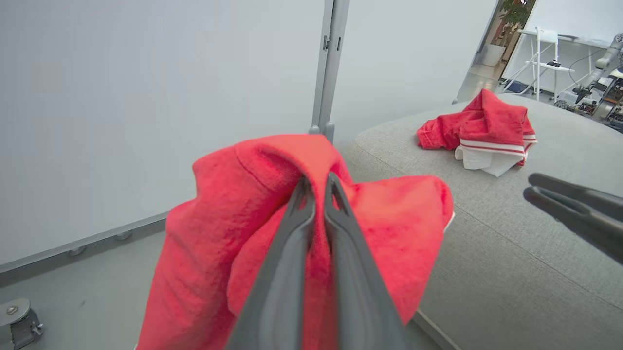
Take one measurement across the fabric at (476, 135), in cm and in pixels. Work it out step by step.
Real span ≈ 12.0 cm
Edge pixels: (463, 163), (496, 96)
Span in the image = √((496 − 463)² + (163 − 96)²) = 75 px
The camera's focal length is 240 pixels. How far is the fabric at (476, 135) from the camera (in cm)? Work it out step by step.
Depth = focal length × real span / span in the image = 240 × 12.0 / 75 = 38.4 cm
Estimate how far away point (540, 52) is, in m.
2.776
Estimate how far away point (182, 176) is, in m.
0.582
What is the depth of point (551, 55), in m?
2.733
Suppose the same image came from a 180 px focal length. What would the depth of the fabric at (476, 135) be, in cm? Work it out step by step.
Depth = focal length × real span / span in the image = 180 × 12.0 / 75 = 28.8 cm
